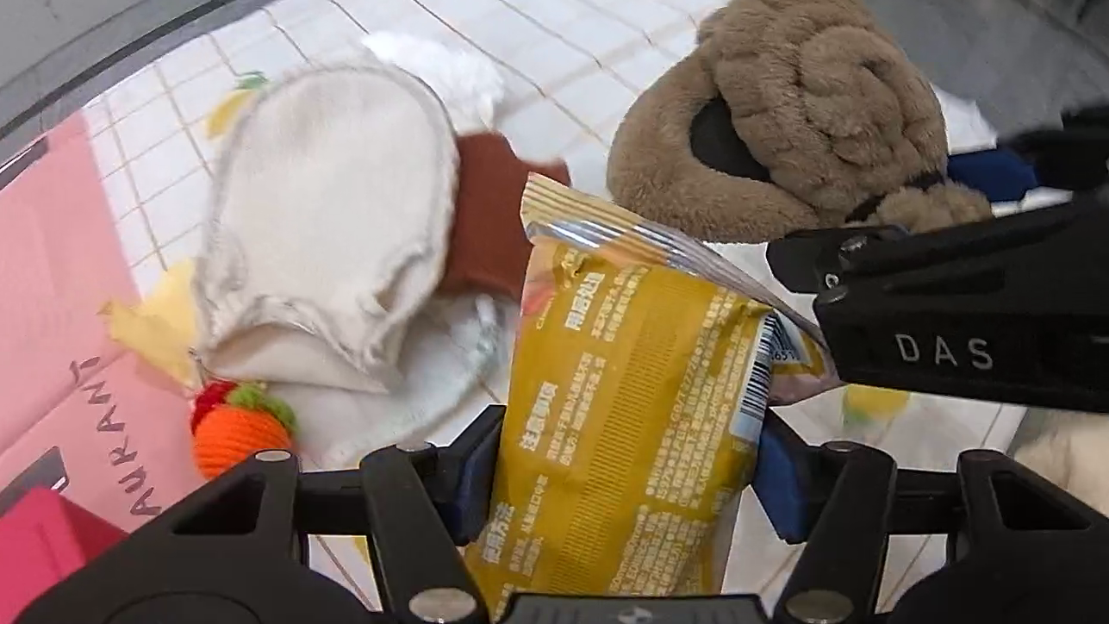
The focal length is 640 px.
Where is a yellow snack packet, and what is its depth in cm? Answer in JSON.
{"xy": [632, 423], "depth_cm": 11.4}
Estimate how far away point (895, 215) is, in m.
0.169
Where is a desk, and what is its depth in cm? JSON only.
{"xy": [545, 35], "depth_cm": 40.0}
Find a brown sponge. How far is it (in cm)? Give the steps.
Pixel: (494, 208)
Edge pixels: (496, 296), (514, 154)
Apparent size = √((514 − 496)² + (296 − 154)²) = 143 px
True size ≈ 6.1 cm
Distance from the camera = focal length × true size ÷ apparent size = 640 × 6.1 ÷ 143 = 27.3 cm
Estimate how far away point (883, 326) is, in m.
0.114
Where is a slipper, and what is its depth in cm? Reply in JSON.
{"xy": [804, 113], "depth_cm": 17.5}
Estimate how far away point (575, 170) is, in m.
0.331
